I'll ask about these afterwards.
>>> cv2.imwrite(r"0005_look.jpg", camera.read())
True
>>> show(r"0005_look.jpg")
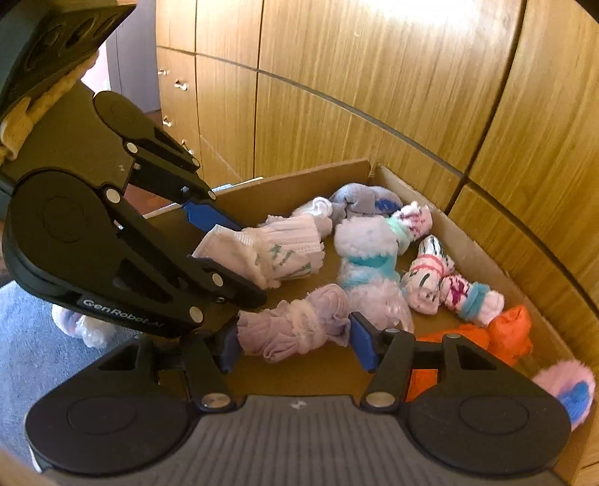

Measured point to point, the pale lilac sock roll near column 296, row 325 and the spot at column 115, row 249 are 8.2 cm apart.
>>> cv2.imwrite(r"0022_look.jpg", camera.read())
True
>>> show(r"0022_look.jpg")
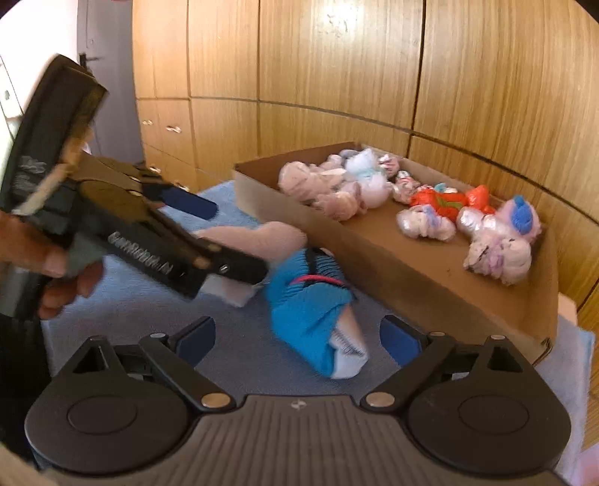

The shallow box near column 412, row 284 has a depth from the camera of 15.7 cm.
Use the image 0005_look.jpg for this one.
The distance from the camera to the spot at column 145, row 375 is 6.1 cm.
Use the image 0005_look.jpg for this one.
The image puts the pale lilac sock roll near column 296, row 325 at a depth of 12.1 cm.
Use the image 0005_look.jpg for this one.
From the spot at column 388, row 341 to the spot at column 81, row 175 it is 13.3 cm.
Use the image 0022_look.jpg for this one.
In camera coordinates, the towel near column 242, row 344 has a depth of 15.9 cm.
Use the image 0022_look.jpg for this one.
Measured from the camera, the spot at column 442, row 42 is 22.1 cm away.
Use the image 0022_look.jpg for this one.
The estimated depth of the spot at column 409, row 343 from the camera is 9.5 cm.
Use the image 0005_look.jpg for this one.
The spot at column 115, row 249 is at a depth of 8.4 cm.
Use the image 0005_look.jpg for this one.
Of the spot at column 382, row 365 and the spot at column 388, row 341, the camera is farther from the spot at column 388, row 341.
